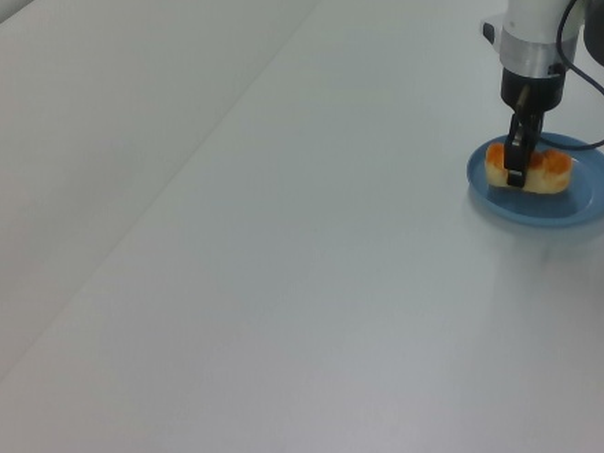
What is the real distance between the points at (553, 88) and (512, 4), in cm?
11.8
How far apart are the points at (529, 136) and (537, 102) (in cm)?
5.5
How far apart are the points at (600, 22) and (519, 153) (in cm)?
22.0
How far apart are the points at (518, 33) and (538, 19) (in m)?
0.030
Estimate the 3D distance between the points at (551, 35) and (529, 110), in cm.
10.7
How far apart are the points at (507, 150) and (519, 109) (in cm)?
5.2
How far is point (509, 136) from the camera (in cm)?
105.8
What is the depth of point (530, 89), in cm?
99.3
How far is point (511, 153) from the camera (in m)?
1.024
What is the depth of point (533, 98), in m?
0.998
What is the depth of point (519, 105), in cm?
101.1
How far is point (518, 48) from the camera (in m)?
0.962
